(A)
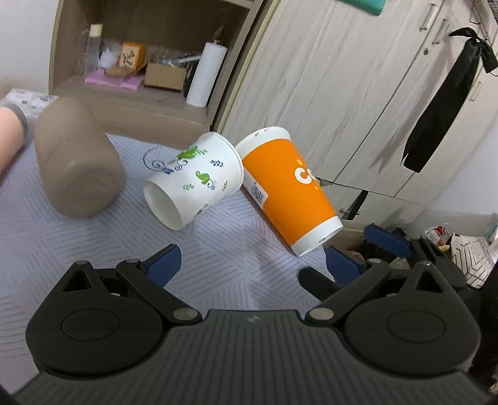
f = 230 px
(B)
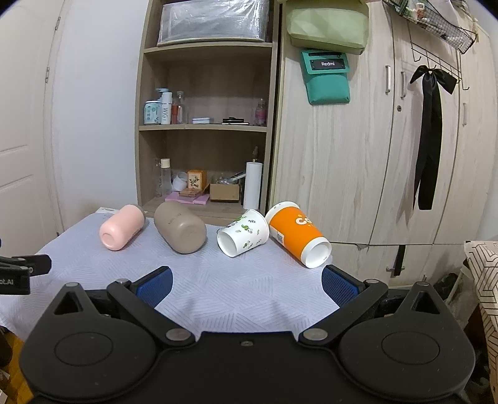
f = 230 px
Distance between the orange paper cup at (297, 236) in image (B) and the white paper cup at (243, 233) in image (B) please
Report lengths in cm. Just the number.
9.7
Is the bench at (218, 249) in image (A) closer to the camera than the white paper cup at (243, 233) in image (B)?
Yes
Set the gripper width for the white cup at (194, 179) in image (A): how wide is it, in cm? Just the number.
5.5
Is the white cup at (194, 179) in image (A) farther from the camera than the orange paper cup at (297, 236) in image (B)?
No
